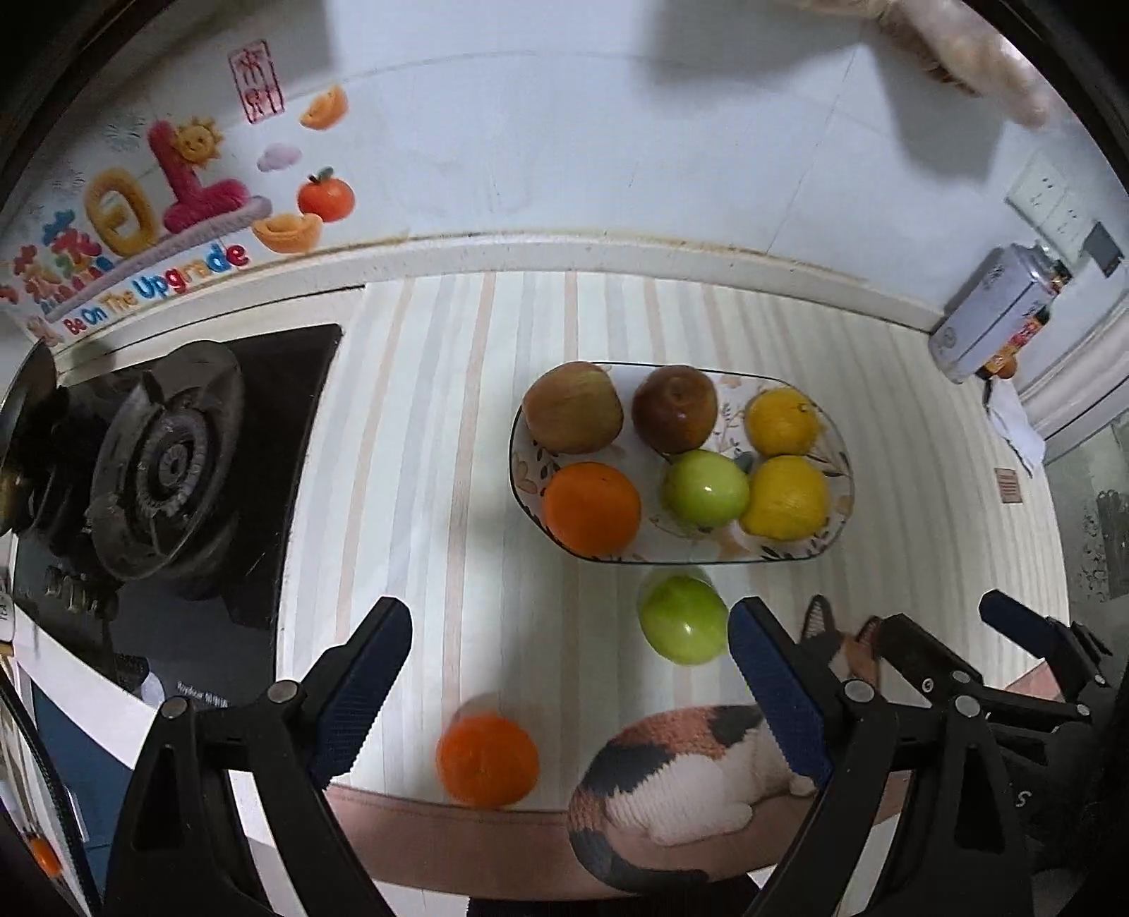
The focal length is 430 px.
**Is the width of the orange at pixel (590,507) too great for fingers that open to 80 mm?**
No.

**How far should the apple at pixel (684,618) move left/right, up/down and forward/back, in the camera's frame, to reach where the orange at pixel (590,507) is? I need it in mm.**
Left 57 mm, up 67 mm, forward 14 mm.

